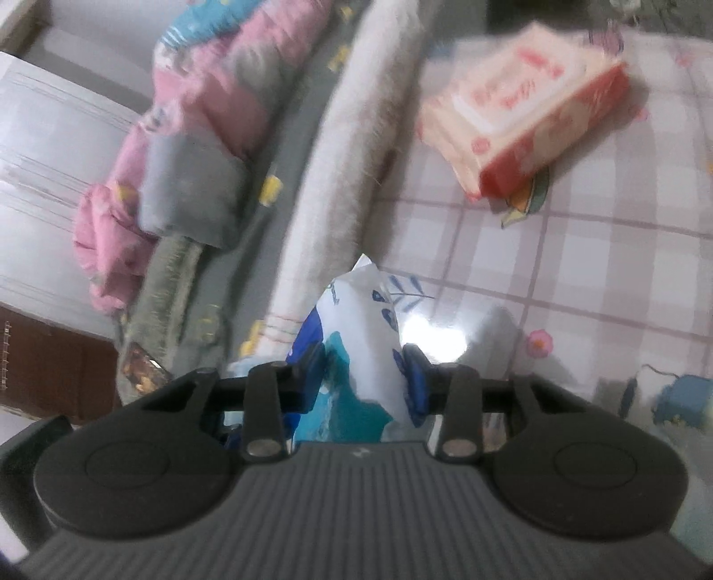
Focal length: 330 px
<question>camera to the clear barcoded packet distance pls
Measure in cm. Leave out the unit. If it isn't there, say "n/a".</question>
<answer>n/a</answer>
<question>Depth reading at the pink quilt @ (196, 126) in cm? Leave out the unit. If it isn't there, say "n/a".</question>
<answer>45.7</answer>
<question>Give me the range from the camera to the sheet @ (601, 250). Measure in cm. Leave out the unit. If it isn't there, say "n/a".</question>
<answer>19.6</answer>
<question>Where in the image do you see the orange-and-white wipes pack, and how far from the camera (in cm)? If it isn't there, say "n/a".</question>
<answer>(521, 116), 21.3 centimeters</answer>
